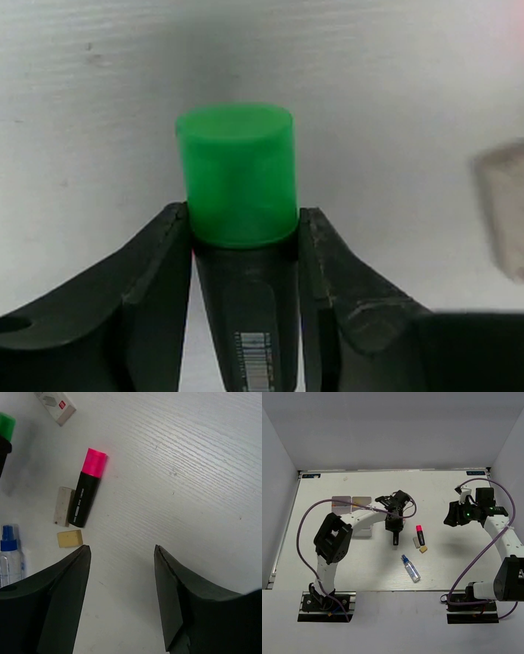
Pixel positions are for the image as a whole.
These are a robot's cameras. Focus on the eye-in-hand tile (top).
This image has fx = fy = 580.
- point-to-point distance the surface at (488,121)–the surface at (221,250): 0.106 m
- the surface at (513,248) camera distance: 0.211 m
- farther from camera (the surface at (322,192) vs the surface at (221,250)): the surface at (322,192)
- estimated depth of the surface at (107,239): 0.201 m
